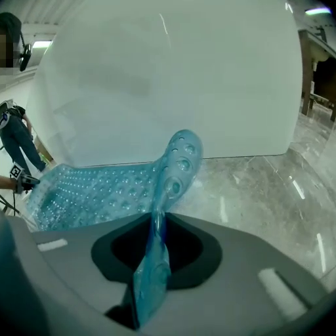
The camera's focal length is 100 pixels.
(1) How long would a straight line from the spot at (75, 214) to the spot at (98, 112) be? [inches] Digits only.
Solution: 12.2
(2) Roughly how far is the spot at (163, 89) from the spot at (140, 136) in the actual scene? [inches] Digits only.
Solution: 5.2
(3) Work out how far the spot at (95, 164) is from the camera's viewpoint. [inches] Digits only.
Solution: 15.0
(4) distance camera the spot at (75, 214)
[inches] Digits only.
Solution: 8.2
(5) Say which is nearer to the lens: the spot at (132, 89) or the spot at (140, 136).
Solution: spot at (132, 89)
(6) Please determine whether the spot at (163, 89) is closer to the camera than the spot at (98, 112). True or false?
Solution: True.
